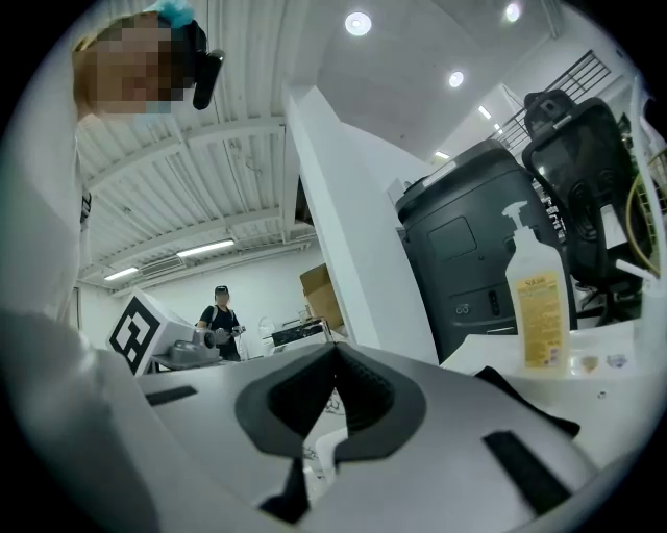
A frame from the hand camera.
- what is distance of point (328, 120) to the camera
- Approx. 0.72m.
- Ranking point (224, 277) and point (403, 138) by distance from the camera, which comes out farther?
- Point (403, 138).
- the depth at point (332, 154)?
- Approx. 0.64m.
- Is point (312, 293) nearer the camera than point (241, 213), or is it the reverse?
- Point (312, 293).
- how far away is point (246, 290) from the camera in this shot
- Approx. 3.44m.
- What distance separates point (332, 154) from point (246, 290)?
- Approx. 3.71m.
- Find the distance between point (241, 213) and point (328, 120).
- Approx. 2.51m.
